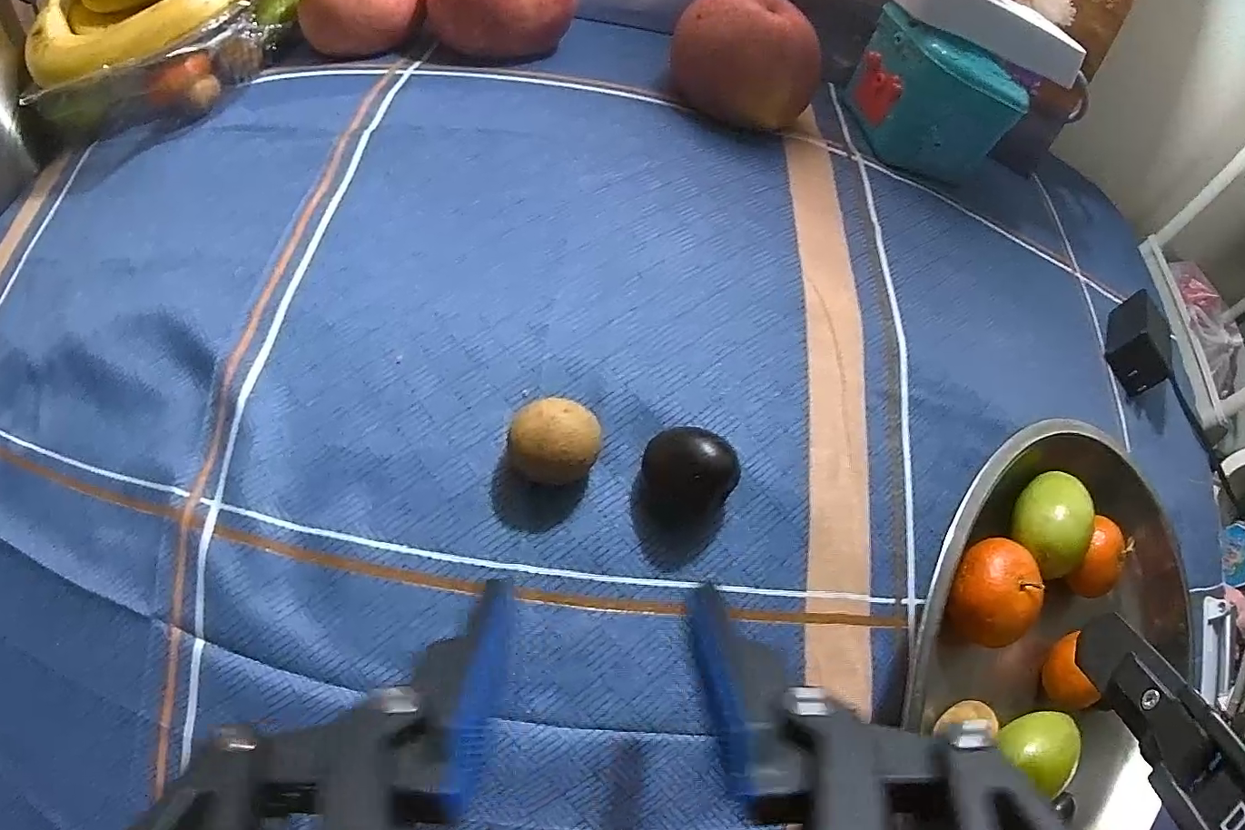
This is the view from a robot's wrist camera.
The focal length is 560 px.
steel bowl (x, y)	(944, 563)
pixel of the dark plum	(690, 465)
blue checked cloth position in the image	(449, 281)
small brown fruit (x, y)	(554, 440)
